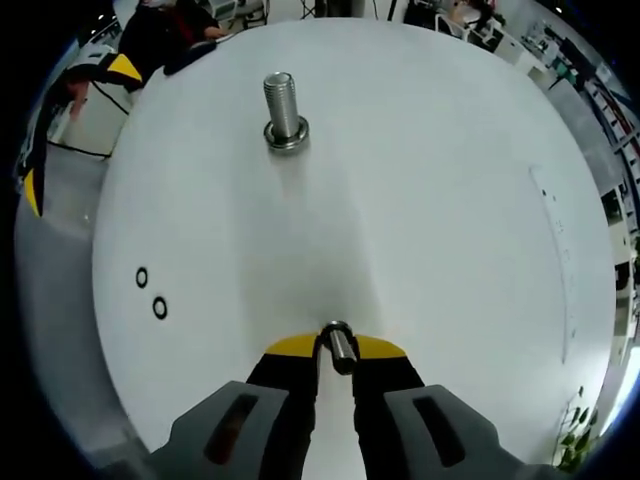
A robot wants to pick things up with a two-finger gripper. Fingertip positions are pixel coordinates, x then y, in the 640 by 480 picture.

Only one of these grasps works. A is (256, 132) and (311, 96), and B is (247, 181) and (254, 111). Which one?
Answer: A

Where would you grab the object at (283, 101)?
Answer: [[255, 119], [312, 107]]

